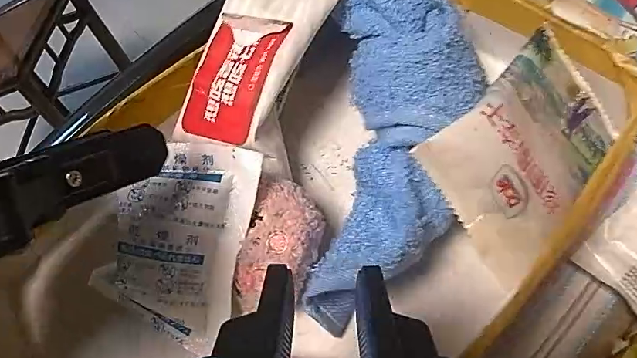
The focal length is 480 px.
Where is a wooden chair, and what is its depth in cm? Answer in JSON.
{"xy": [13, 51], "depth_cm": 95.6}
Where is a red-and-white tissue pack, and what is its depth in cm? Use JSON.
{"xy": [237, 82], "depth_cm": 20.3}
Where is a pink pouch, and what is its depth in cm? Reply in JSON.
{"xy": [279, 236], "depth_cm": 17.3}
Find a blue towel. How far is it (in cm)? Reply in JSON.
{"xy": [399, 97], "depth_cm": 17.4}
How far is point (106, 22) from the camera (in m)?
1.83
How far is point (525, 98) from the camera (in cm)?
16.6
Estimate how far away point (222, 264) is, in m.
0.18
